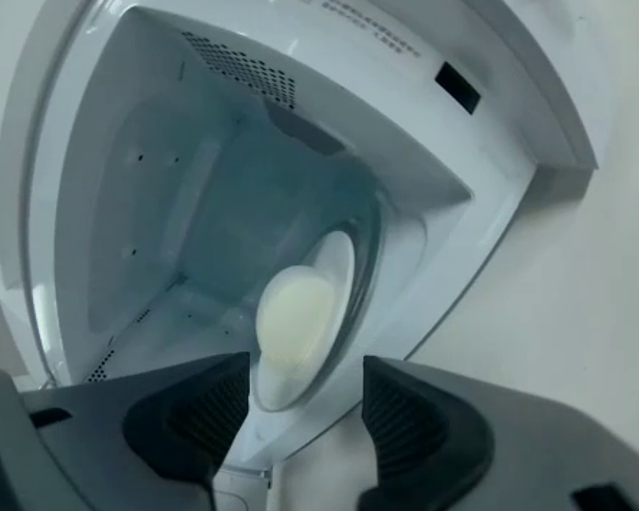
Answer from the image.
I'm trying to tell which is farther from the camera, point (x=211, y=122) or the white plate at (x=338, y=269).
point (x=211, y=122)
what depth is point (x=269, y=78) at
8.6 centimetres
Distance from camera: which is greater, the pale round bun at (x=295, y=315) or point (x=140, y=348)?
point (x=140, y=348)
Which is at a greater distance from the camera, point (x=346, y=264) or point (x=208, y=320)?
point (x=208, y=320)
